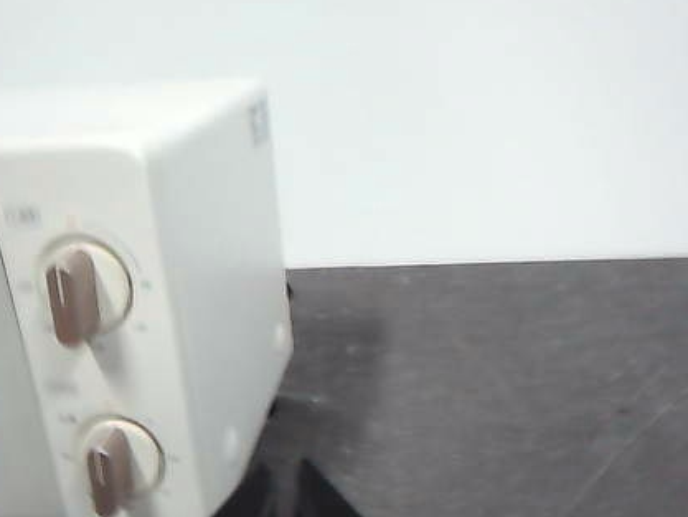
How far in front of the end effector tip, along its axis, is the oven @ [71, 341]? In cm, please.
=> 14.1
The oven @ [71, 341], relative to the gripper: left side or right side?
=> left
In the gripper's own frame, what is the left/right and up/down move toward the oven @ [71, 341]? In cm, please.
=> left 7.6, then down 3.7
